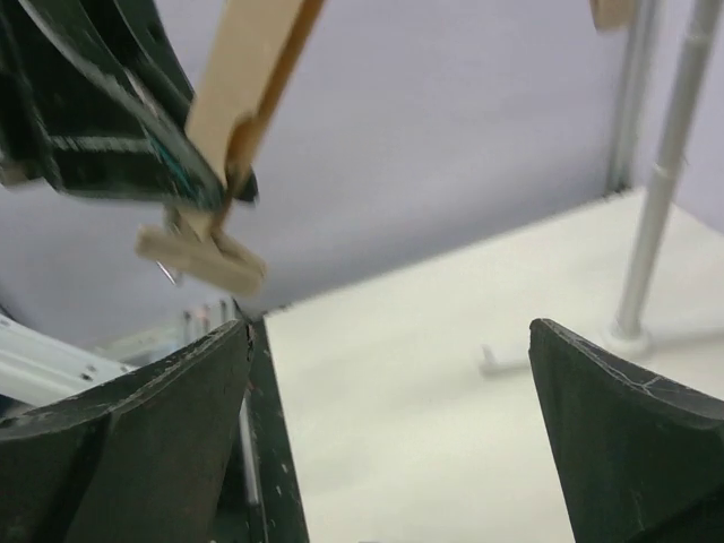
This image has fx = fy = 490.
Left or right of the gripper: the beige clip @ <264, 28>? left
remaining TCP advance to the beige clip @ <264, 28> in metres? 0.075 m
